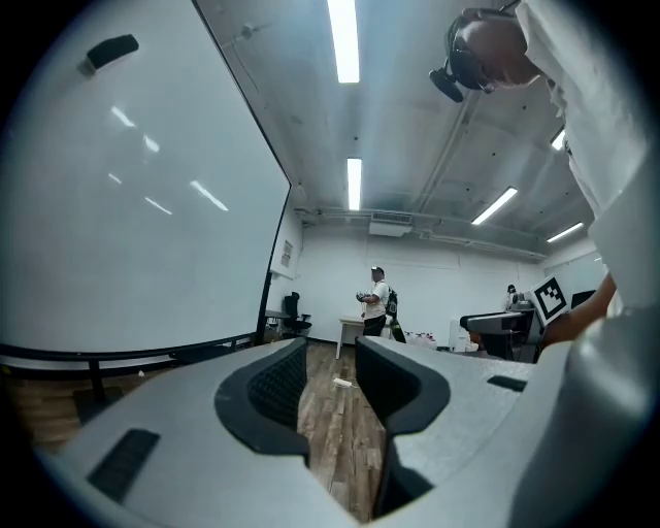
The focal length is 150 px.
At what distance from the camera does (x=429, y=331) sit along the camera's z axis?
11.177ft

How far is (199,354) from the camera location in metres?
0.935

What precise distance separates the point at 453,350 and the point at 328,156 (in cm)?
511.2

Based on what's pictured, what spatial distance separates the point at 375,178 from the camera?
2.885 m

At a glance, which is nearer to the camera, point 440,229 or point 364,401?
point 364,401

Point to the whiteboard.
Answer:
[124, 206]

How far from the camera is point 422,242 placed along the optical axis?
3986 millimetres

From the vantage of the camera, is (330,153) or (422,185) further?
(422,185)

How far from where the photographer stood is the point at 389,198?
3.421 metres

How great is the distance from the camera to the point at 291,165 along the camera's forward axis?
7.763 ft

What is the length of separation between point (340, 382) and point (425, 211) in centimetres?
439.8

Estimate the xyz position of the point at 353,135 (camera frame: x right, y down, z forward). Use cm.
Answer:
(33.9, -200.4, 203.1)

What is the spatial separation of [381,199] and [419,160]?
1.311 meters

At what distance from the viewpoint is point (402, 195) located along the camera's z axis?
3.247 metres

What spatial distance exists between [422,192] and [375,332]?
304.8 cm

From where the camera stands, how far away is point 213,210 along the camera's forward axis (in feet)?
1.388

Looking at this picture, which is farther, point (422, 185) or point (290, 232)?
point (290, 232)

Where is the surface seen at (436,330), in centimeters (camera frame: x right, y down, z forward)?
(270.2, 173.4, 338.5)
